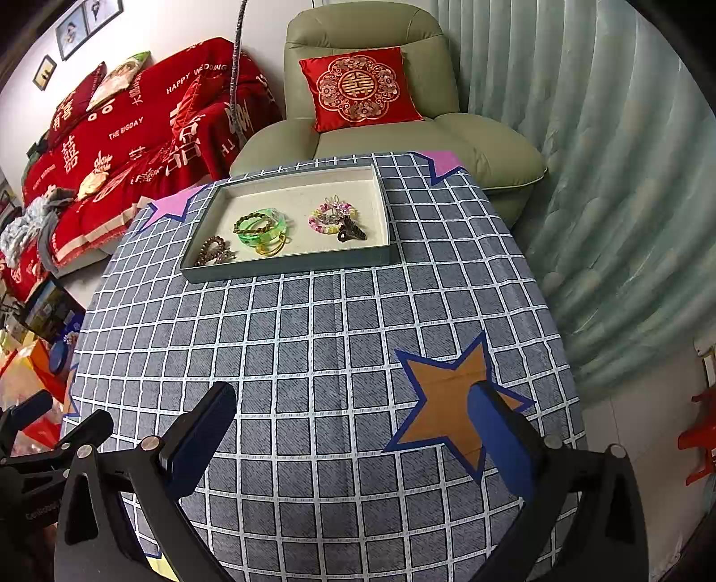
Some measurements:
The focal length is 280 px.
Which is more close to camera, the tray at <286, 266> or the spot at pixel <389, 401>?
the spot at pixel <389, 401>

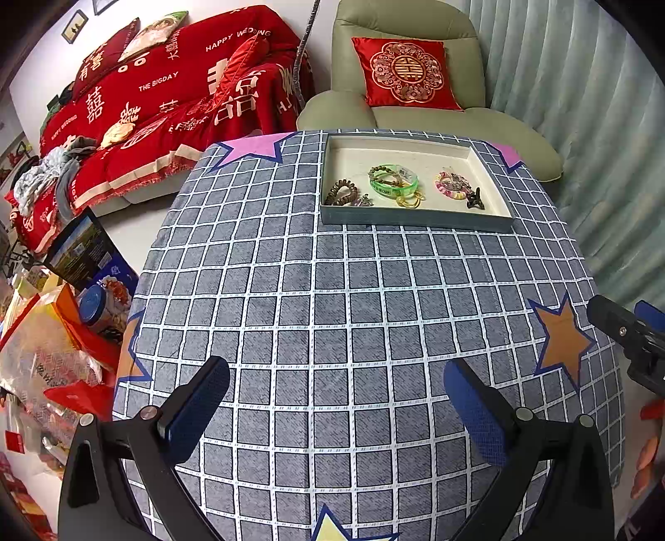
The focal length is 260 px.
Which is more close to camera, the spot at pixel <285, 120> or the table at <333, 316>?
the table at <333, 316>

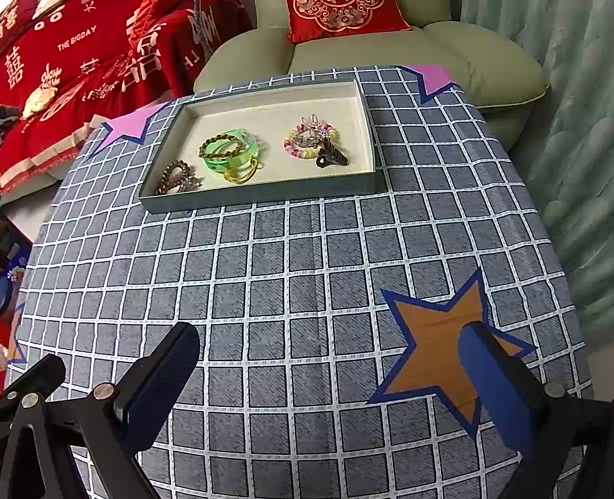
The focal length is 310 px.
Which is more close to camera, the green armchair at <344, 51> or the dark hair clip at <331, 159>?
the dark hair clip

